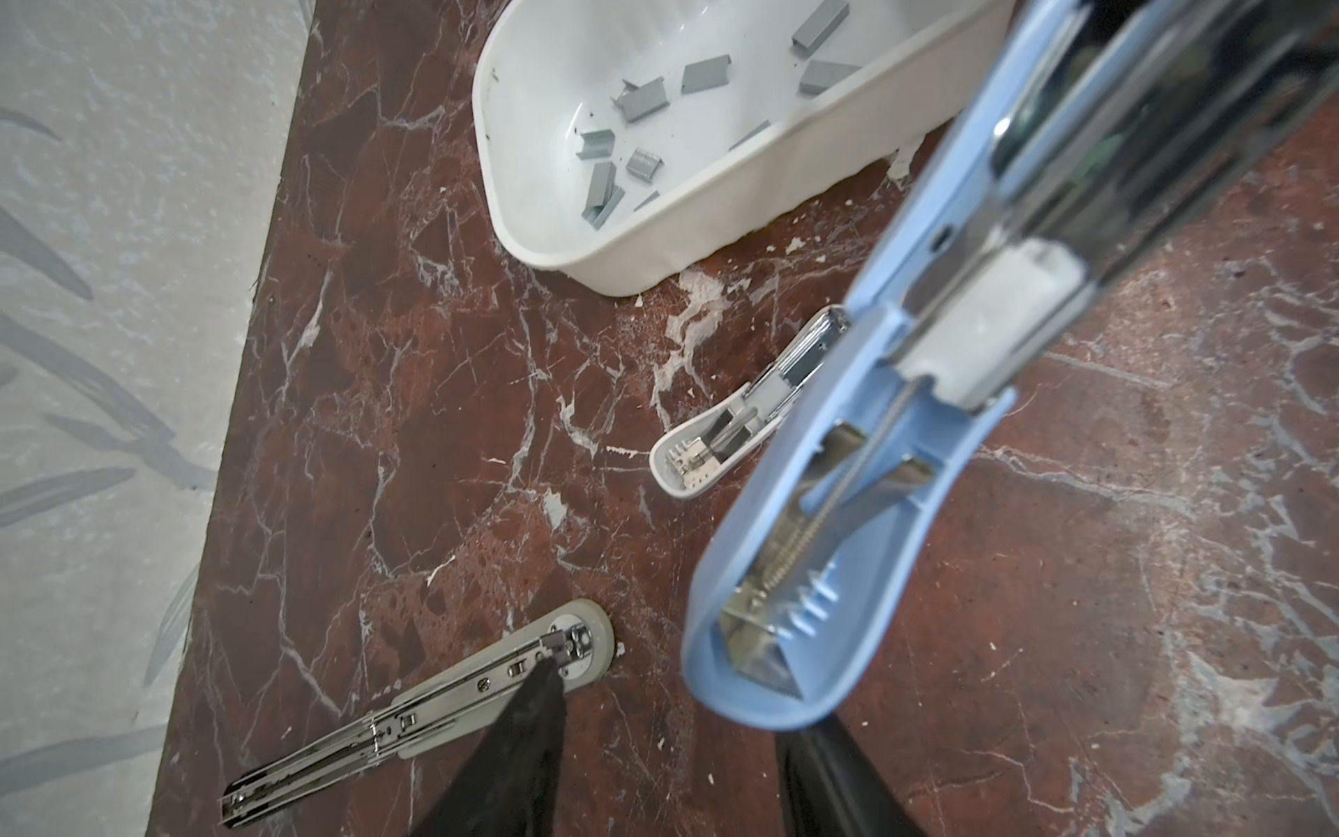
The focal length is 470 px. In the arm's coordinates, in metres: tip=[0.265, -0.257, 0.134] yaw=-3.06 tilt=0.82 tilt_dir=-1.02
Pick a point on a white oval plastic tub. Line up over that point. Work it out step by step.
White oval plastic tub: at (653, 238)
Spot straight below the gripper: (790, 607)
Gap right in the image ~ -0.038 m
Gap up in the image ~ 0.148 m
Image right, in the arm's axes = (cos(yaw), sin(yaw)) = (cos(-3.06), sin(-3.06)) = (-0.997, -0.082)
Image up, in the arm's axes = (-sin(yaw), cos(yaw)) = (0.082, -0.997)
Move = gap right * image right + gap up * image up = -0.038 * (-0.997, -0.082) + 0.148 * (0.082, -0.997) = (0.050, -0.144) m
New position = tip + move = (0.265, -0.257) + (0.050, -0.144) = (0.315, -0.401) m
Length of the move = sqrt(0.050**2 + (-0.144)**2) = 0.152 m
Lined up to begin with (within 0.02 m)? 0.152 >= 0.02, so no
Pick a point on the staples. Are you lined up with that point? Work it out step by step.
Staples: at (637, 102)
Spot straight below the gripper: (790, 607)
Gap right in the image ~ -0.067 m
Gap up in the image ~ 0.263 m
Image right, in the arm's axes = (cos(yaw), sin(yaw)) = (cos(-3.06), sin(-3.06)) = (-0.997, -0.082)
Image up, in the arm's axes = (-sin(yaw), cos(yaw)) = (0.082, -0.997)
Move = gap right * image right + gap up * image up = -0.067 * (-0.997, -0.082) + 0.263 * (0.082, -0.997) = (0.088, -0.257) m
New position = tip + move = (0.265, -0.257) + (0.088, -0.257) = (0.353, -0.514) m
Length of the move = sqrt(0.088**2 + (-0.257)**2) = 0.272 m
Lined up (within 0.02 m)? 0.272 >= 0.02, so no
